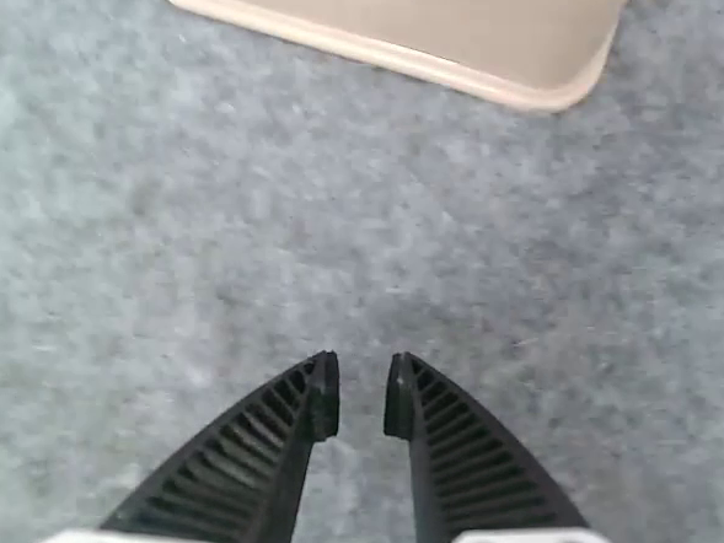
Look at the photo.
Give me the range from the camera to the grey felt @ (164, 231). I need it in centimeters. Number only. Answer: 16.2
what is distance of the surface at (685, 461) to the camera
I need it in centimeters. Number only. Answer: 13.7
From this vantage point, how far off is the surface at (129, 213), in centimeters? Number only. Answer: 16.4
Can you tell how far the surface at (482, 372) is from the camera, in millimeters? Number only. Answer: 146
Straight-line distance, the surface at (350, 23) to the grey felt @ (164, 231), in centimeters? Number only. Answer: 8.0
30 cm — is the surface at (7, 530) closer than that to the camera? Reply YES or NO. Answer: YES
